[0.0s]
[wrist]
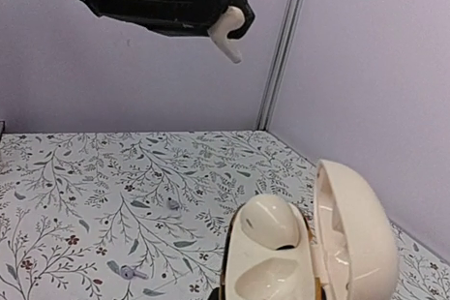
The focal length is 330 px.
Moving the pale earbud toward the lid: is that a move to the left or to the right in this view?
Right
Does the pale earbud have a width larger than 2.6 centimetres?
No
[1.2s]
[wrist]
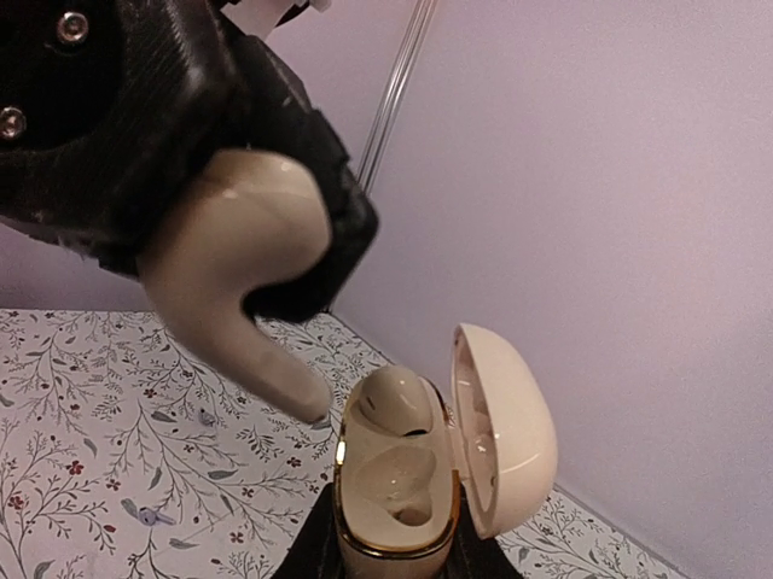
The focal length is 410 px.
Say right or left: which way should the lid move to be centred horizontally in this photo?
Left
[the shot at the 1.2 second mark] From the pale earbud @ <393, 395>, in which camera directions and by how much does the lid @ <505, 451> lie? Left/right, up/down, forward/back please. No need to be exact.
2 centimetres right, 0 centimetres down, 2 centimetres back
